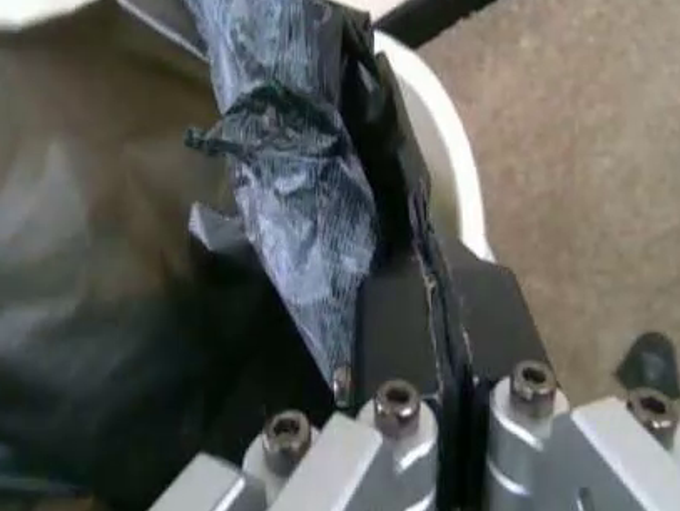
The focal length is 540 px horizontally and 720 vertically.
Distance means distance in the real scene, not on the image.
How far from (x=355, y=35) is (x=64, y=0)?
0.544m

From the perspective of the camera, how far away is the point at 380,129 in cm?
14.4

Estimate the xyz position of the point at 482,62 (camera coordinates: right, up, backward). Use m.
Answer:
(0.160, 0.163, -0.602)

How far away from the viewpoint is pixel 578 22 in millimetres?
549

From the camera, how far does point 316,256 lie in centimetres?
13.5

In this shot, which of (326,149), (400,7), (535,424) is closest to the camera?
(535,424)

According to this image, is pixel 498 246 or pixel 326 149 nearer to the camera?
pixel 326 149

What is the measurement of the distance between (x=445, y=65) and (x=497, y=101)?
0.255ft

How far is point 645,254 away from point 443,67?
278 mm

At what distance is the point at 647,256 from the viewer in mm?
442

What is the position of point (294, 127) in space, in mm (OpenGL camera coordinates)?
(-11, 24, -135)

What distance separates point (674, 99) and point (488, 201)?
17.9 centimetres

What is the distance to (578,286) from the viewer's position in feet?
1.540

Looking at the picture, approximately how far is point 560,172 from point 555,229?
0.046m

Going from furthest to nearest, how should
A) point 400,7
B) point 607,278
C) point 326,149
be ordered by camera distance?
point 400,7 > point 607,278 > point 326,149

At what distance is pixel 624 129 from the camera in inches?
19.32

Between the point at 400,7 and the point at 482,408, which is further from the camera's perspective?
the point at 400,7

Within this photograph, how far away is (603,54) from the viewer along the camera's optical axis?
52.5 centimetres

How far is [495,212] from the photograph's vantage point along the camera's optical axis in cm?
54.1

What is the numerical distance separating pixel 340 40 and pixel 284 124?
22 millimetres

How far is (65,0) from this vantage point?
0.575 meters

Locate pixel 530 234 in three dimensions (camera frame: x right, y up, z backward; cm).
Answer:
(18.3, 1.5, -51.3)

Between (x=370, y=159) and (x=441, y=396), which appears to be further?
(x=370, y=159)
